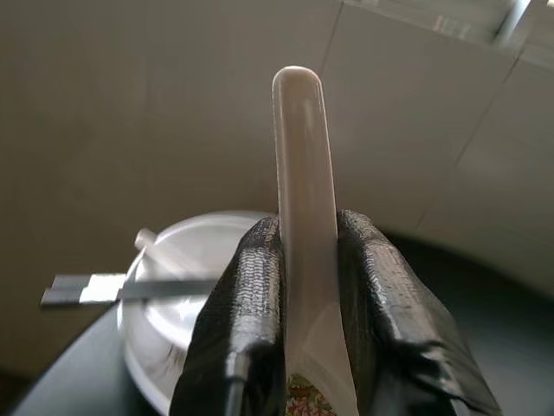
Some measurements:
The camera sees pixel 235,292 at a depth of 2.5 inches.
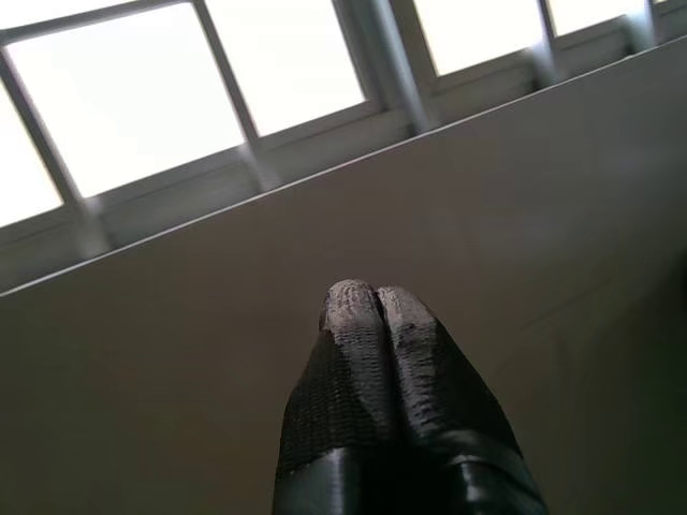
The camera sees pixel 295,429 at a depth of 2.5 inches.
